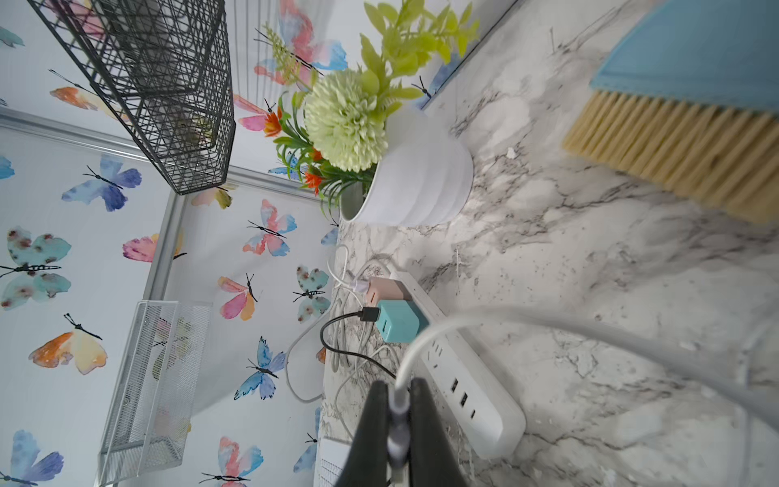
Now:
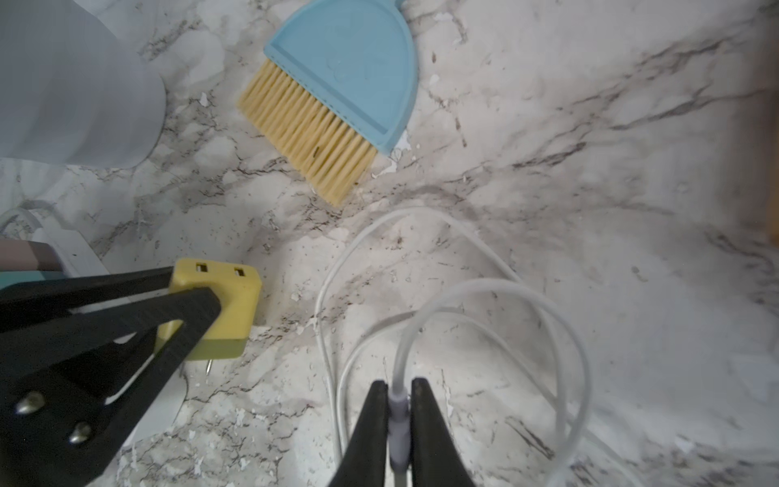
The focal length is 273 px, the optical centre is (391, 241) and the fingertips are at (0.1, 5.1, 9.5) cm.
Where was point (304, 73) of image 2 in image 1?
[661, 83]
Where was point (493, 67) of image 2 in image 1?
out of view
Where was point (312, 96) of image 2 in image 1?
[683, 103]
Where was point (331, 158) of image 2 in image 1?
[747, 162]
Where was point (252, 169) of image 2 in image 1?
[583, 202]
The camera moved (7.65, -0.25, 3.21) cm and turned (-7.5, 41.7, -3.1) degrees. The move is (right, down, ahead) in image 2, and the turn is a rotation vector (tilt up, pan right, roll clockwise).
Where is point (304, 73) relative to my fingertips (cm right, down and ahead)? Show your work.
Same point in image 1: (661, 83)
Lens distortion: small
Corrected for the turn = (661, 83) rotated by (7.5, -41.7, 3.1) degrees = (418, 97)
Disparity in x = 418 − 304 = 114 px
Pixels from centre = 418 − 391 = 27 px
Depth = (focal length × move right − pixels from centre × move ahead) / disparity = (273 × 7.65 − 27 × 3.21) / 114 = (2088.45 − 86.67) / 114 = 2001.78 / 114 = 17.6 cm
Right of the camera ≈ -5.6 cm
Down from the camera ≈ -10.2 cm
From the fingertips = (right, down, depth) − fingertips = (-5.6, -10.2, 17.6) − (0.1, 5.1, 9.5) = (-5.7, -15.3, 8.1) cm
Would the fingertips close on that exact spot? no
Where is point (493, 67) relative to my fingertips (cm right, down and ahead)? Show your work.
Same point in image 1: out of view, so can't triangulate
Estimated depth ≈ 13.9 cm
Right of the camera ≈ 5.2 cm
Down from the camera ≈ -8.3 cm
From the fingertips = (right, down, depth) − fingertips = (5.2, -8.3, 13.9) − (0.1, 5.1, 9.5) = (5.1, -13.4, 4.4) cm
Would the fingertips close on that exact spot? no
